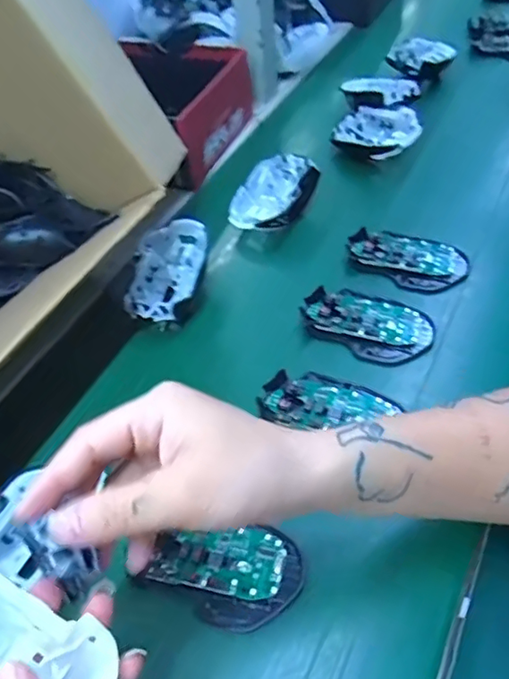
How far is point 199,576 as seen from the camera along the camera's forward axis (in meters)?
0.361

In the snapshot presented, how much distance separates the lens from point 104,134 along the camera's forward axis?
0.463m

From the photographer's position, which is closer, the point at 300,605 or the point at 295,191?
the point at 300,605

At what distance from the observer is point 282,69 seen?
2.782 feet

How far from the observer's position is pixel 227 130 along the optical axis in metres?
0.729

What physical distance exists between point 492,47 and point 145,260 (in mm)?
655

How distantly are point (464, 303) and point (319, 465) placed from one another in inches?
12.76

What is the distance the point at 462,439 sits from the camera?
0.291 meters

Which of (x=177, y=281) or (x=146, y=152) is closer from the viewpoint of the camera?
(x=177, y=281)

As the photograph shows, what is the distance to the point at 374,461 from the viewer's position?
272 millimetres

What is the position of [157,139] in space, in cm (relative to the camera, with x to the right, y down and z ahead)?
(-10.5, -21.8, 62.8)

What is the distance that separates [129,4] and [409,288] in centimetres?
66.9

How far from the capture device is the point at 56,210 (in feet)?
1.667

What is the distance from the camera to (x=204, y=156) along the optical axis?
2.222 ft

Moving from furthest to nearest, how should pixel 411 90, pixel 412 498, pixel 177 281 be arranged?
pixel 411 90
pixel 177 281
pixel 412 498

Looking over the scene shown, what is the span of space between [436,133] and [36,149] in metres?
0.460

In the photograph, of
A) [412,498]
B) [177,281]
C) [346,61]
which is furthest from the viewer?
[346,61]

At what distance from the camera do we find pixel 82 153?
1.580ft

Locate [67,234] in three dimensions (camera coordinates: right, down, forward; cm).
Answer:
(-16.4, -9.2, 50.1)

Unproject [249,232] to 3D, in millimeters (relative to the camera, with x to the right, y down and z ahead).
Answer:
(-5, -115, 614)

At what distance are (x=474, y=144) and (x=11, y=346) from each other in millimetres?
586

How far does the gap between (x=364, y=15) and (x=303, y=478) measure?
1.090 metres

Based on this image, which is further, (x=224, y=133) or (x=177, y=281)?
(x=224, y=133)
